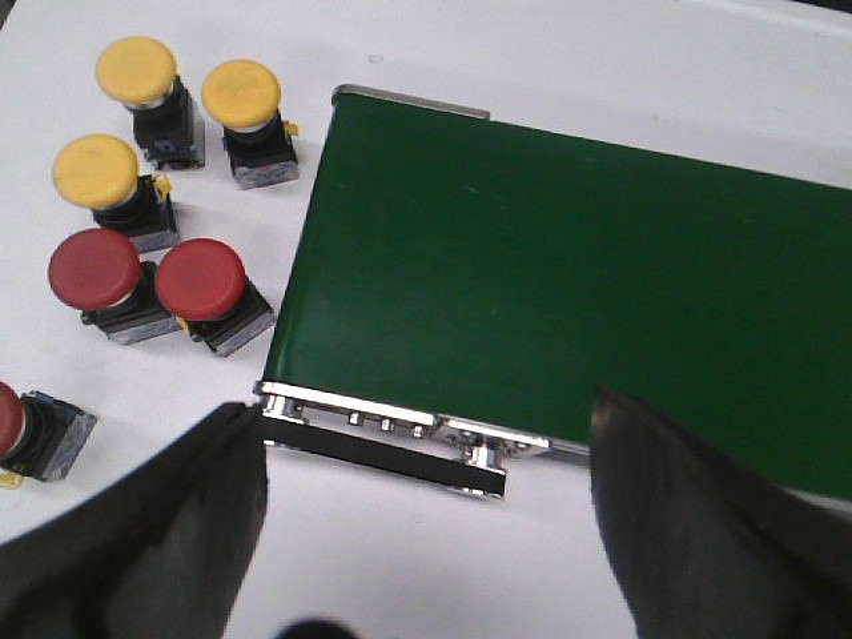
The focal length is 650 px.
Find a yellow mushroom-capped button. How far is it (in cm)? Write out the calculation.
Position in the image: (241, 92)
Edge pixels: (201, 94), (280, 94)
Apparent size = 280 - 201 = 79 px
Actual size: about 3.7 cm
Distance = focal length * actual size / apparent size = 650 * 3.7 / 79 = 30.4 cm
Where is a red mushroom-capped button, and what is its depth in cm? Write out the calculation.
Position in the image: (9, 402)
Edge pixels: (11, 390), (11, 450)
Apparent size = 450 - 390 = 60 px
Actual size: about 2.4 cm
Distance = focal length * actual size / apparent size = 650 * 2.4 / 60 = 26.0 cm
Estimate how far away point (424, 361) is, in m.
0.292
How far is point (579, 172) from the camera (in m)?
0.326
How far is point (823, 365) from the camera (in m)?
0.303
